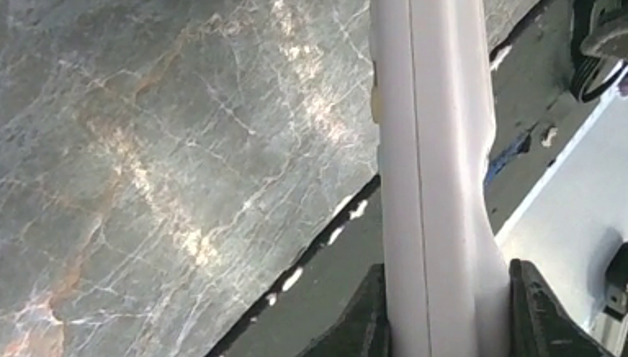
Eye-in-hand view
Query: Is distance camera to point (565, 107) smaller than 15 centimetres?
Result: Nope
Query: Is the camera closer to point (272, 151) than to point (49, 244)?
Result: Nope
Query: What's the depth of point (404, 141) in this frame, in centimetres? Round it. Number only.
Result: 12
Query: What's the camera's distance to point (308, 202), in centimetres? Round it. Number only.
Result: 22
Query: farther from camera: point (262, 328) or point (565, 302)?
Result: point (262, 328)
